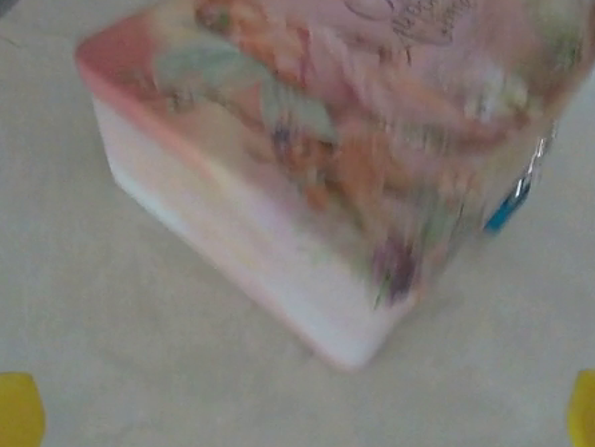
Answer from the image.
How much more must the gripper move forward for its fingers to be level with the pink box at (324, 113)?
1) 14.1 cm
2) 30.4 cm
1) 14.1 cm
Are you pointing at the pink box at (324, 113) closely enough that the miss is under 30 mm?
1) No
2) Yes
2) Yes
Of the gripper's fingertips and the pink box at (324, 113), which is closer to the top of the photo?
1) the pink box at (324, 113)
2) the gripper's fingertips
1) the pink box at (324, 113)
